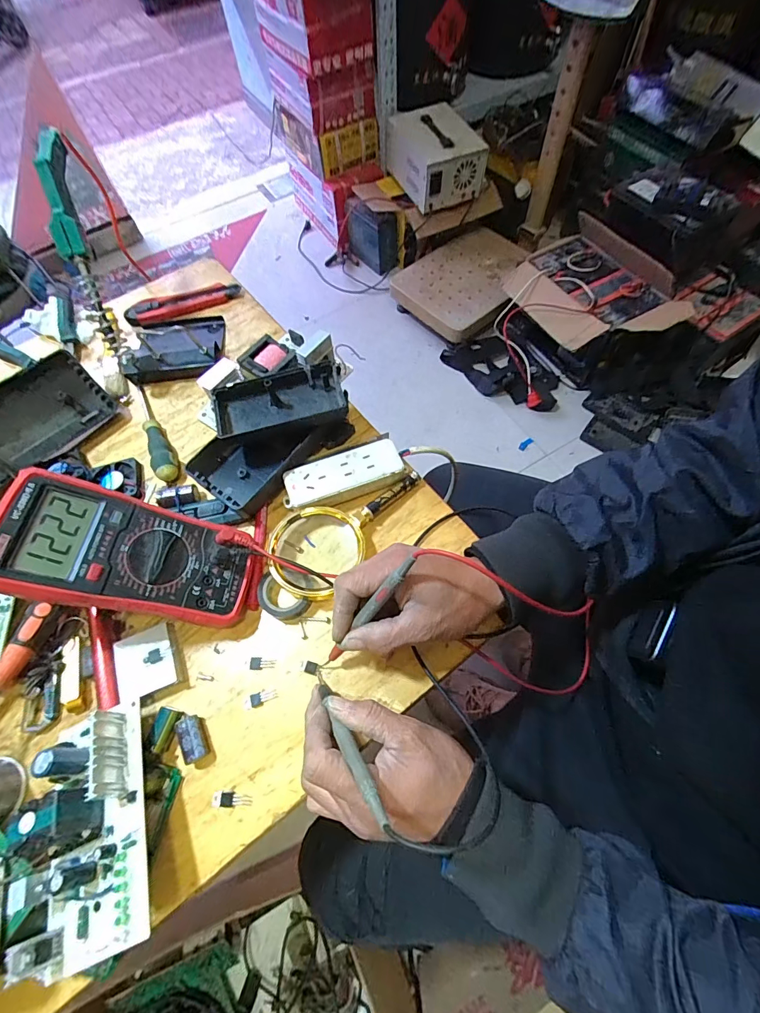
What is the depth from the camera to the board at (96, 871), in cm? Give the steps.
Edges: (80, 724), (80, 974)
Real size across the view ≈ 17.1 cm
Size in the image = 974 − 724 = 250 px
Focal length ≈ 410 px
Depth = focal length × real size / size in the image = 410 × 17.1 / 250 = 28.0 cm
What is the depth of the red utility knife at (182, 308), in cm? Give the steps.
Edges: (125, 318), (241, 293)
Real size across the view ≈ 16.1 cm
Size in the image = √((241 − 125)² + (318 − 293)²) = 119 px
Depth = focal length × real size / size in the image = 410 × 16.1 / 119 = 55.5 cm
